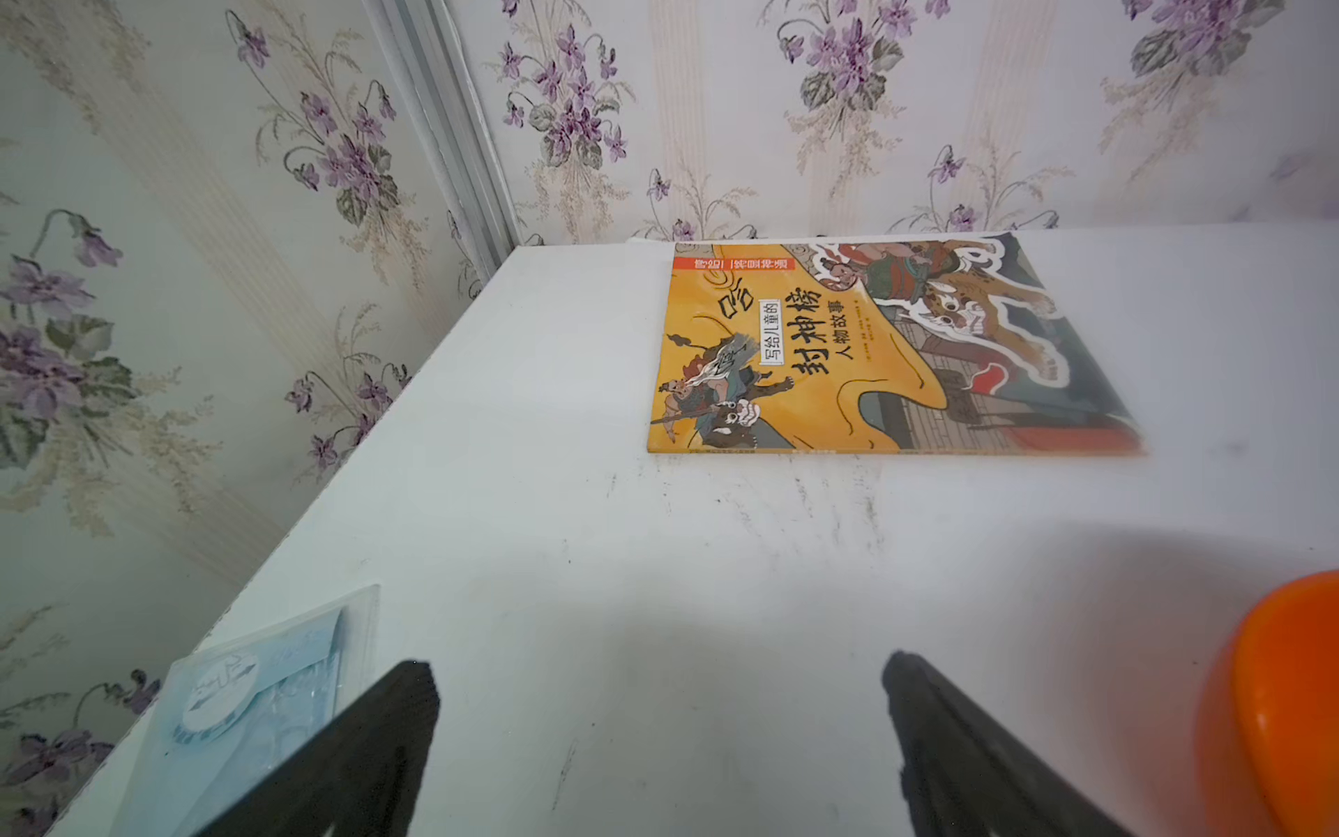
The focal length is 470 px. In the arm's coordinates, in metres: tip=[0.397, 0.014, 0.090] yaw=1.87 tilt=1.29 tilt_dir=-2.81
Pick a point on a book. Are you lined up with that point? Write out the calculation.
Book: at (839, 347)
Where the gripper would land if it went straight down: (692, 781)
Gap right in the picture ≈ 0.098 m
Gap up in the picture ≈ 0.191 m
Picture right, in the arm's axes = (cos(yaw), sin(yaw)) = (cos(1.87), sin(1.87)) = (-0.295, 0.956)
Picture up, in the arm's axes = (-sin(yaw), cos(yaw)) = (-0.956, -0.295)
Move = gap right × picture right + gap up × picture up = 0.098 × (-0.295, 0.956) + 0.191 × (-0.956, -0.295) = (-0.212, 0.037) m
Goal = tip + move = (0.397, 0.014) + (-0.212, 0.037) = (0.185, 0.051) m
Length of the move = √((-0.212)² + 0.037²) = 0.215 m
Lined up (within 0.02 m)? 0.215 ≥ 0.02, so no
